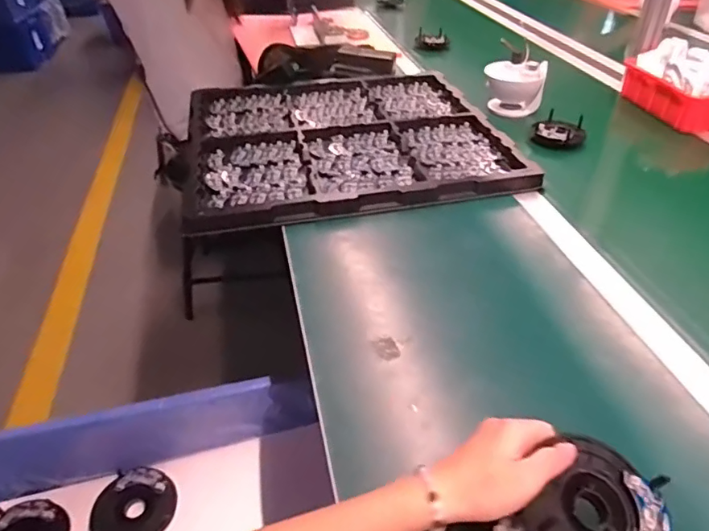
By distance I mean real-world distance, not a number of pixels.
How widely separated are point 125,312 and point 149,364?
7.77 inches

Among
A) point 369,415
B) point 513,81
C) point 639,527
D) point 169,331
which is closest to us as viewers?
point 639,527

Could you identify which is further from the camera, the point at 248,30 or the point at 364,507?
the point at 248,30

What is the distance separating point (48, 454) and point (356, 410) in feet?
1.348

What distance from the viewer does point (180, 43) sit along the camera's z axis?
126.7 cm

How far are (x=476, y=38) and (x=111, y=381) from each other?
79.60 inches

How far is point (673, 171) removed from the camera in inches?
38.72

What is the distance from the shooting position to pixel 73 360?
1.610 meters

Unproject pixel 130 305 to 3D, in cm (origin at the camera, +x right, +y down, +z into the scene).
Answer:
(-69.7, 13.1, 169.0)

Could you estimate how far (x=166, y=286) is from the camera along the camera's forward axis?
1.688 meters

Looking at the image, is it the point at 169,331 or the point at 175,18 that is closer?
the point at 175,18

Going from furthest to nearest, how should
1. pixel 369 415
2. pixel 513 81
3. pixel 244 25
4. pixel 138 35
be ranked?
pixel 244 25 → pixel 138 35 → pixel 513 81 → pixel 369 415

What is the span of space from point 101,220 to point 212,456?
1582 millimetres

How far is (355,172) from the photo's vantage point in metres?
0.795

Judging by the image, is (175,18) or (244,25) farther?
(244,25)

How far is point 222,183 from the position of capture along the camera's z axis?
0.790 metres

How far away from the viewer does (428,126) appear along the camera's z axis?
91.9cm

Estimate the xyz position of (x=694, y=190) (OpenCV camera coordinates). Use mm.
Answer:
(676, -149, 938)

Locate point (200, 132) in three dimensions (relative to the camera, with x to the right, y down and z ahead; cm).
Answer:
(-26.1, -22.8, 92.6)

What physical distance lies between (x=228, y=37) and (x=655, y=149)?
1.080 meters

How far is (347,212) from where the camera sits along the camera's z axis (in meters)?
0.726

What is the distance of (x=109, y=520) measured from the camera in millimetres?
701

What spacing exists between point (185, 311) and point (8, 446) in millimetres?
966
